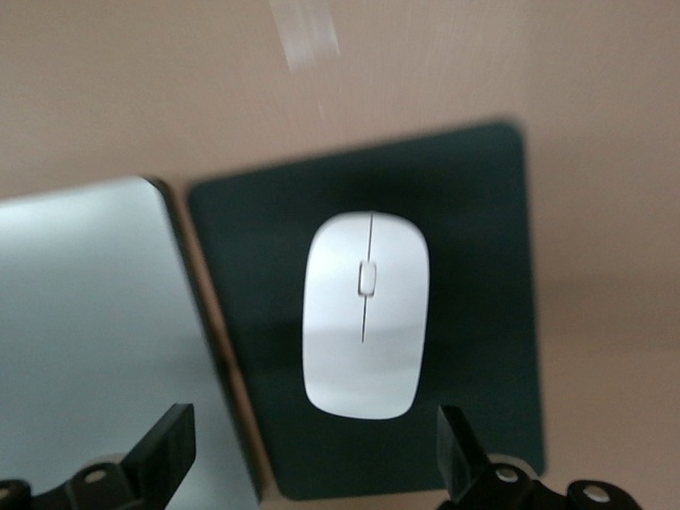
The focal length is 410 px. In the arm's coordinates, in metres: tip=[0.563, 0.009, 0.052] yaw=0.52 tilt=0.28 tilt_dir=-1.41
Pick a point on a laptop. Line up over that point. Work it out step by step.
Laptop: pixel (96, 341)
Where the gripper would land: (332, 350)
Gap right in the picture ≈ -0.129 m
Gap up in the picture ≈ 0.000 m
Picture right, in the arm's axes = (cos(yaw), sin(yaw)) = (cos(0.52), sin(0.52)) = (0.868, 0.497)
Picture up, in the arm's axes = (-sin(yaw), cos(yaw)) = (-0.497, 0.868)
Move = gap right × picture right + gap up × picture up = -0.129 × (0.868, 0.497) + 0.000 × (-0.497, 0.868) = (-0.112, -0.064) m
New position = tip + move = (0.563, 0.009) + (-0.112, -0.064) = (0.451, -0.055) m
Length of the move = √((-0.112)² + (-0.064)²) = 0.129 m
Lined up already (within 0.02 m)? 0.129 ≥ 0.02, so no
